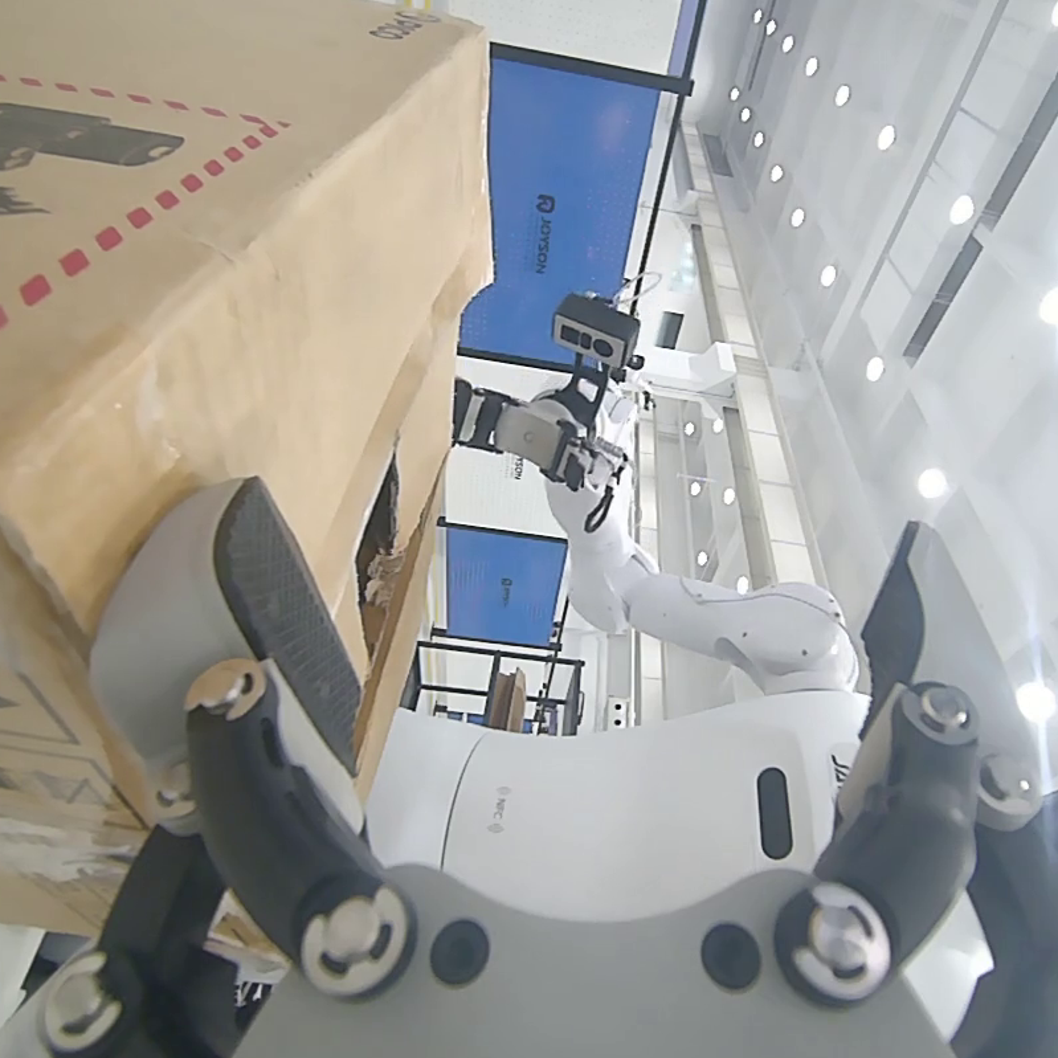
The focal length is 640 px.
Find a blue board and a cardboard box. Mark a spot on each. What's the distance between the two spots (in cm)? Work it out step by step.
Blue board: at (568, 138), depth ~ 280.2 cm
Cardboard box: at (127, 235), depth ~ 9.4 cm
Gap across the image ~ 160.8 cm
Depth gap = 280.2 - 9.4 = 270.8 cm
Total distance = sqrt(gap across the image**2 + depth gap**2) = sqrt(160.8**2 + 270.8**2) = 314.9 cm
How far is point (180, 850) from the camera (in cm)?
8.4
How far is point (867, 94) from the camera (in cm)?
582.7
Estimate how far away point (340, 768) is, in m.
0.085
